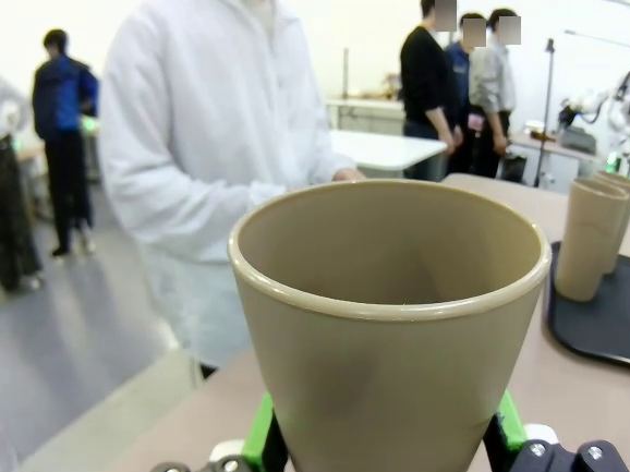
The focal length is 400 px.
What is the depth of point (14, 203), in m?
1.685
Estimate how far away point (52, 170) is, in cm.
206.5
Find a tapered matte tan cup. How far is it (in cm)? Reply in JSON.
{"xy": [388, 291], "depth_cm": 13.6}
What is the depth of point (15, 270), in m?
1.825
